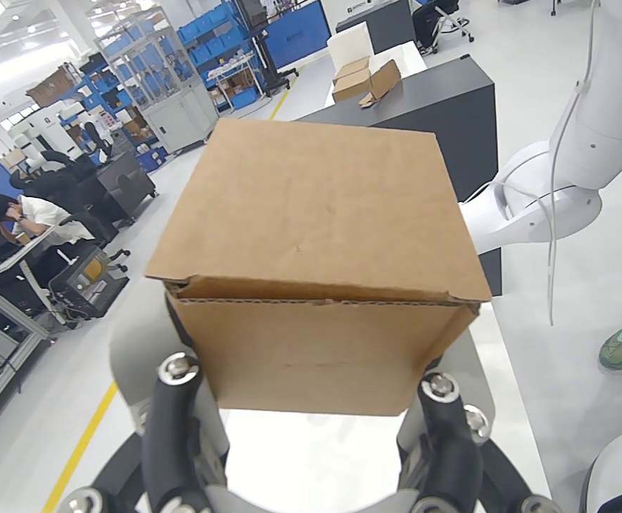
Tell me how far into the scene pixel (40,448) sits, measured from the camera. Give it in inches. approx. 73.2 in
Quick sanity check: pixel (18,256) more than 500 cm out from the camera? no
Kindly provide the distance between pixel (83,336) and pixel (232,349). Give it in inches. approx. 129.0 in
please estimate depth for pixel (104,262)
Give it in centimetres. approx. 307.7 cm
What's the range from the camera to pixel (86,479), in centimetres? approx. 155.0 cm
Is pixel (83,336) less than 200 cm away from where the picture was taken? no
